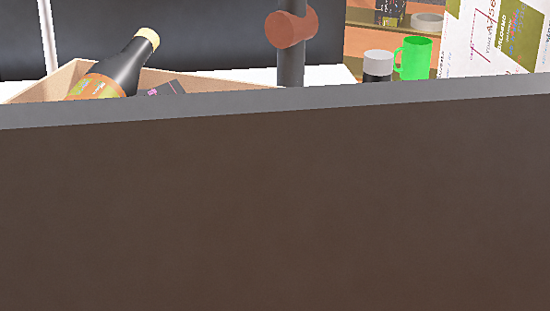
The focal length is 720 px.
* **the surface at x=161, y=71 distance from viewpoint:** 96 cm.
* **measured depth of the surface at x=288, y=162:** 25 cm.
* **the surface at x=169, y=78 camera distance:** 97 cm.
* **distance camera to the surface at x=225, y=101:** 25 cm.
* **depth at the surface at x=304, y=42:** 103 cm.
